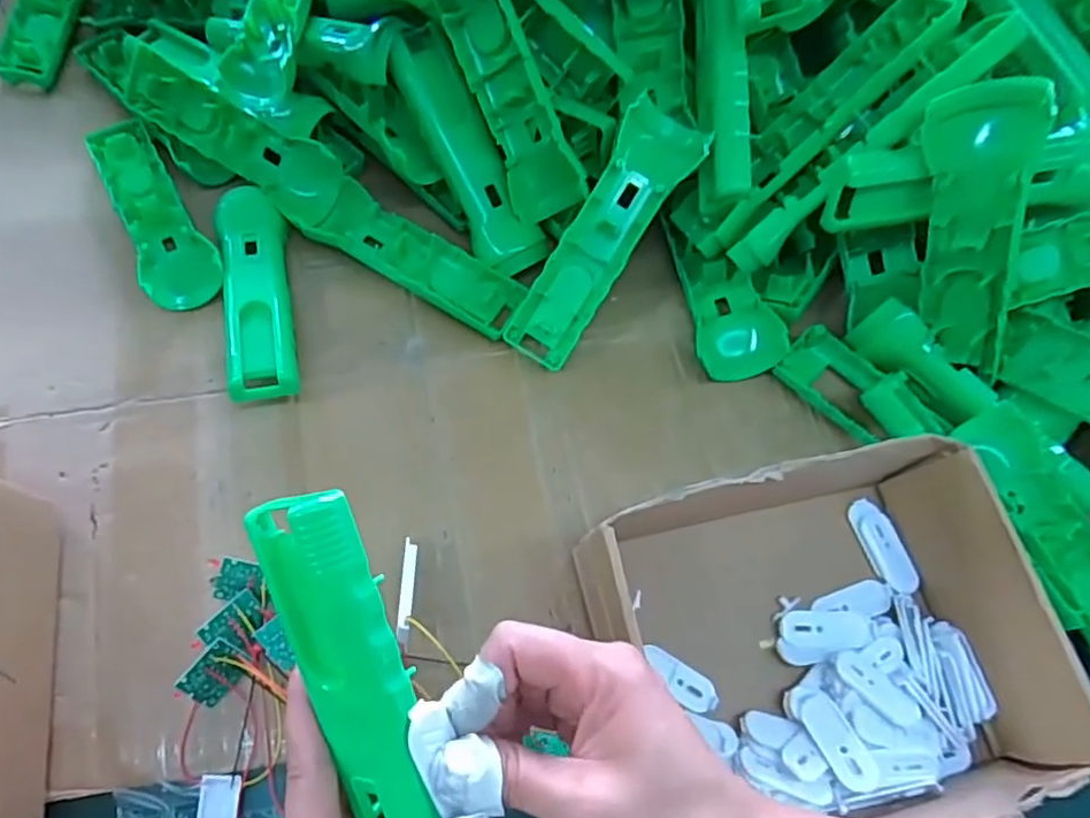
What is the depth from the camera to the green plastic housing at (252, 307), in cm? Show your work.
Edges: (248, 186), (264, 399)
Actual size across the view ≈ 13.8 cm
Apparent size = √((264 - 248)² + (399 - 186)²) = 214 px
Focal length ≈ 690 px
Distance = focal length · actual size / apparent size = 690 · 13.8 / 214 = 44.5 cm
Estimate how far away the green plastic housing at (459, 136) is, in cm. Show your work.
Edges: (400, 30), (522, 270)
Actual size across the view ≈ 17.4 cm
Apparent size = √((522 - 400)² + (270 - 30)²) = 269 px
Distance = focal length · actual size / apparent size = 690 · 17.4 / 269 = 44.6 cm
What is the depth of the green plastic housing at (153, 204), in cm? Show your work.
Edges: (123, 121), (194, 308)
Actual size across the view ≈ 13.7 cm
Apparent size = √((194 - 123)² + (308 - 121)²) = 200 px
Distance = focal length · actual size / apparent size = 690 · 13.7 / 200 = 47.3 cm
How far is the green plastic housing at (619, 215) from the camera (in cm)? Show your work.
Edges: (675, 118), (525, 354)
Actual size across the view ≈ 17.3 cm
Apparent size = √((675 - 525)² + (354 - 118)²) = 280 px
Distance = focal length · actual size / apparent size = 690 · 17.3 / 280 = 42.6 cm
